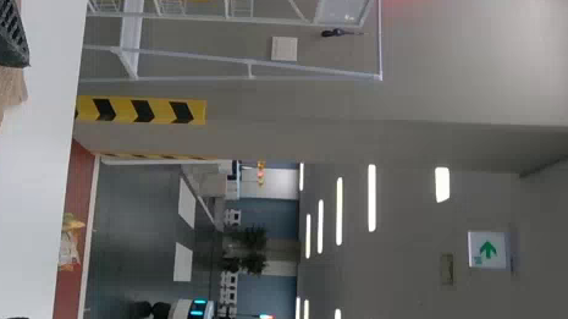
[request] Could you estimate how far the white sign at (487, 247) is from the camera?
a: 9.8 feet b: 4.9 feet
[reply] a: 9.8 feet
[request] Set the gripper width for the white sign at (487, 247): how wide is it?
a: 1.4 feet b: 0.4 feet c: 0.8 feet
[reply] c: 0.8 feet
